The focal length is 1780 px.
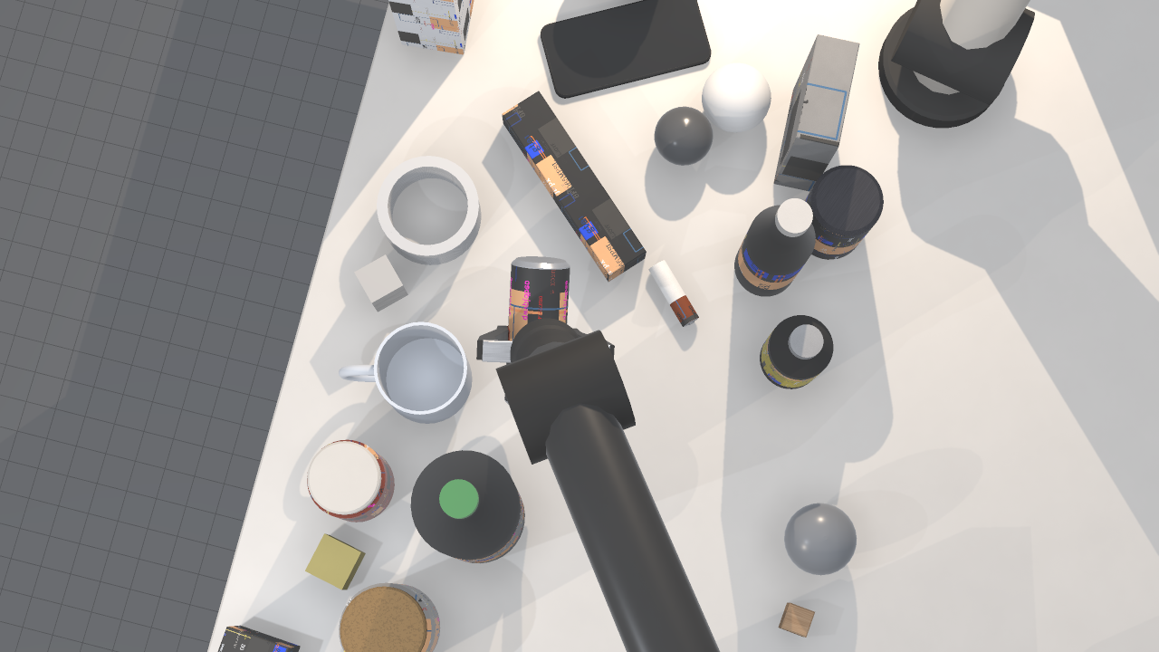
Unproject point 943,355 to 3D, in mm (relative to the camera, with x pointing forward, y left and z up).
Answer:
(1715, -351, -28)

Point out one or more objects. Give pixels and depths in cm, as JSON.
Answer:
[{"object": "ball", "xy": [736, 97], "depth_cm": 168.5}, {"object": "bottle", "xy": [467, 507], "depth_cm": 138.1}]

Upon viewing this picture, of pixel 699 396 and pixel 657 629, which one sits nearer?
pixel 657 629

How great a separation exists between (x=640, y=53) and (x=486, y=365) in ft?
1.121

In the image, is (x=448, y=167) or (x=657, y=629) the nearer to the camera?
(x=657, y=629)

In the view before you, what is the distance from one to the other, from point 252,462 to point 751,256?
111.7cm

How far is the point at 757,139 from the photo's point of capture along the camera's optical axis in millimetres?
1747

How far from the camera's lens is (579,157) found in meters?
1.704

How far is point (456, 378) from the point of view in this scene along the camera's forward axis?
1705mm

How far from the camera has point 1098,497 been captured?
169.6cm

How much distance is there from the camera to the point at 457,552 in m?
1.446

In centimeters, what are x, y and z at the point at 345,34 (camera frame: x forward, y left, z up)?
(259.7, 34.1, 42.4)

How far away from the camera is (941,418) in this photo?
5.597ft

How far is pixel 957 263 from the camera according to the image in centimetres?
172.9

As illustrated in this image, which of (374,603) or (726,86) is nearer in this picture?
(374,603)

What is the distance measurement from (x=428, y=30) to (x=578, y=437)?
0.562 meters

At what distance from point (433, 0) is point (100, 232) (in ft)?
3.631

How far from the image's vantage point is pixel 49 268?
254.3 centimetres
